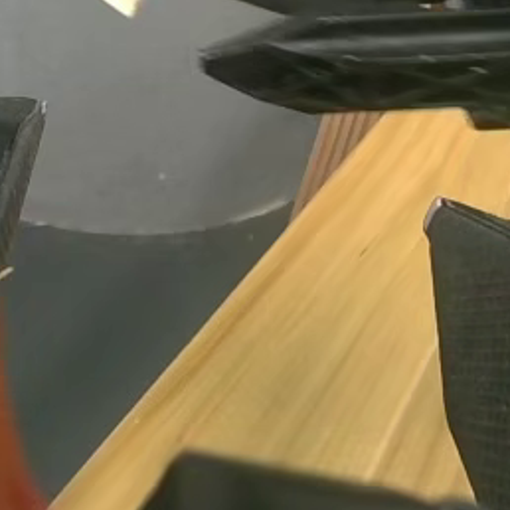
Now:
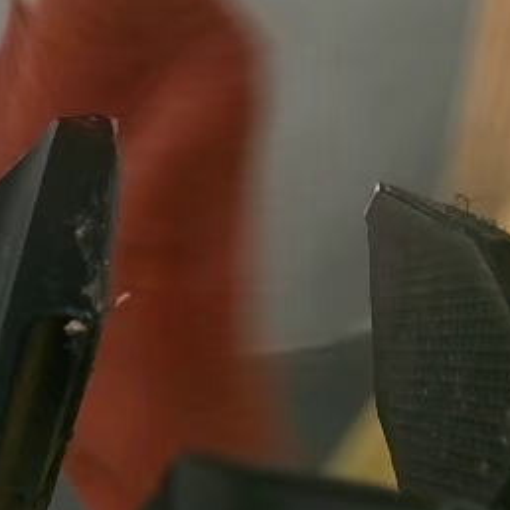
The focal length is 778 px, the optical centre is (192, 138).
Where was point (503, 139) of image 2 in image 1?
hidden
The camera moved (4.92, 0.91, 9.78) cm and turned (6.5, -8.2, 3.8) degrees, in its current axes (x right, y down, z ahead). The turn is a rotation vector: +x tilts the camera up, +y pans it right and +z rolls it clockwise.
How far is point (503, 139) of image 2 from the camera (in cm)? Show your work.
Same point in image 1: hidden, so can't triangulate
Depth by eye ≈ 60.1 cm
